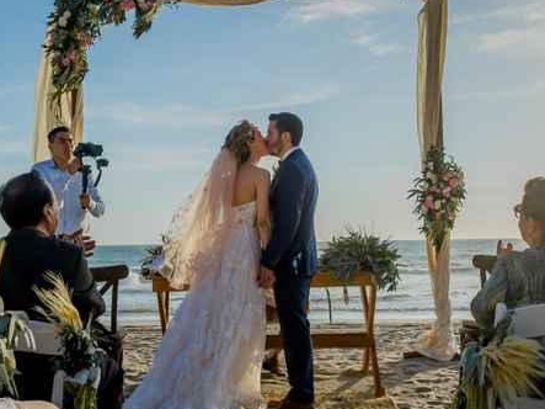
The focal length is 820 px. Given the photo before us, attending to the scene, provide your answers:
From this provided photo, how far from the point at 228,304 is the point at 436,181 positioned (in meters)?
2.86

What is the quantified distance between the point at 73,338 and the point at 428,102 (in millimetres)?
5799

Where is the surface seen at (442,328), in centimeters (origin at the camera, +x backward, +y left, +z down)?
(-823, -168, 123)

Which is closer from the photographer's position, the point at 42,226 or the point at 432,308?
the point at 42,226

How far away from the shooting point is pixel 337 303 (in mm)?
23433

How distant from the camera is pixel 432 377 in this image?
290 inches

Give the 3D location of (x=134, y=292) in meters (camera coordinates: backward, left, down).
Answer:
(-26.65, 4.51, 2.88)

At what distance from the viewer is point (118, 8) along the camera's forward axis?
7102mm

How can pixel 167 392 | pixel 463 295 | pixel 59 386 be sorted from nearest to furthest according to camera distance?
pixel 59 386 < pixel 167 392 < pixel 463 295

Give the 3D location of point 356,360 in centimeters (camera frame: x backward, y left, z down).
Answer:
(-886, -89, 167)

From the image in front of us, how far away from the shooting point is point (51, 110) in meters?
7.56

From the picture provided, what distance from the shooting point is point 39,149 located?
7739mm

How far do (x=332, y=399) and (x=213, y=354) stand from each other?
4.20 feet

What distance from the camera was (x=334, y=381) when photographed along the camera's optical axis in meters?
7.40

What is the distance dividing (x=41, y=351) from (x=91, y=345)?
0.90 ft

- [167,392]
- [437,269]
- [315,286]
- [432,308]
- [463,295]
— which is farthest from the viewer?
[463,295]

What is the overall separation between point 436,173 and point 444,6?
1690mm

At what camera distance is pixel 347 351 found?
9611mm

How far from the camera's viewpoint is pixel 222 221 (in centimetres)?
606

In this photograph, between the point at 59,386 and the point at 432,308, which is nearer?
the point at 59,386

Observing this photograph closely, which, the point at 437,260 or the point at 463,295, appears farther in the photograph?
the point at 463,295

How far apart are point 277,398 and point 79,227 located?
2.43m

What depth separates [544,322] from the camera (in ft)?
11.3
